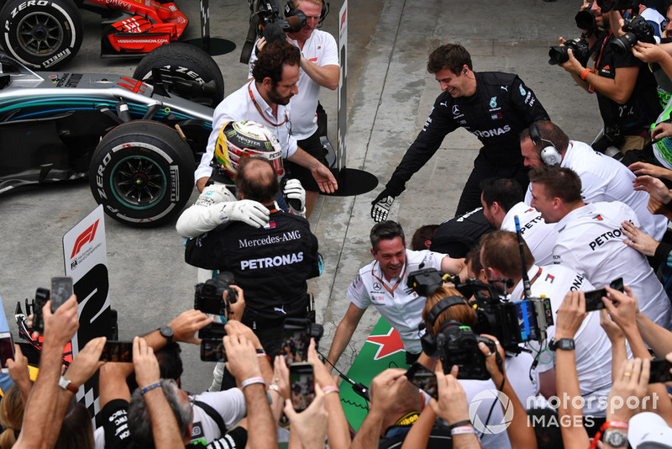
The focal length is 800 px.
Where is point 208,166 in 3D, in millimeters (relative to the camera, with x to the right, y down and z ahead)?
(-835, -378, 5270)

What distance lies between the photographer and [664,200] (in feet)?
16.9

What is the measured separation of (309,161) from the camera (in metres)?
6.05

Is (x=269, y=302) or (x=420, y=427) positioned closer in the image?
(x=420, y=427)

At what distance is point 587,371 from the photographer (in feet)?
13.6

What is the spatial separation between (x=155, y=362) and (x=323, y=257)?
148 inches

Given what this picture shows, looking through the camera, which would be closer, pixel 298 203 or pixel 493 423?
pixel 493 423

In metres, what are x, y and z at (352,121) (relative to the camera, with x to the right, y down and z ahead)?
(0.19, -1.19, 9.25)

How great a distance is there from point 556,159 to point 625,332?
226cm

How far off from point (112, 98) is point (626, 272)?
4849mm

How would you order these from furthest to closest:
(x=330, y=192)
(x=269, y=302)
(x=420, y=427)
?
(x=330, y=192)
(x=269, y=302)
(x=420, y=427)

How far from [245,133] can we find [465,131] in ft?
15.5

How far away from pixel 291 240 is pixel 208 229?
0.45 m

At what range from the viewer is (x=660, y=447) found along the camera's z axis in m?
2.69

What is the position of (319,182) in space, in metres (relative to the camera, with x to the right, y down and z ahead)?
(-0.13, -0.32, 6.13)

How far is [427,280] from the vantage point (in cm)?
377

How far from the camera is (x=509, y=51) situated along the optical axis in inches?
420

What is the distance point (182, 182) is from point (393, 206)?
2018 mm

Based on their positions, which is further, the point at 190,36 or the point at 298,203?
the point at 190,36

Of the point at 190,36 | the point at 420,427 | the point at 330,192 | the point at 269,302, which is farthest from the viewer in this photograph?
the point at 190,36

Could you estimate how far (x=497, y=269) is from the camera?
14.2 feet

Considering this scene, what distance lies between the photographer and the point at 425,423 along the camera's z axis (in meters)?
3.21

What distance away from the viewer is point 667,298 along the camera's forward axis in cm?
478
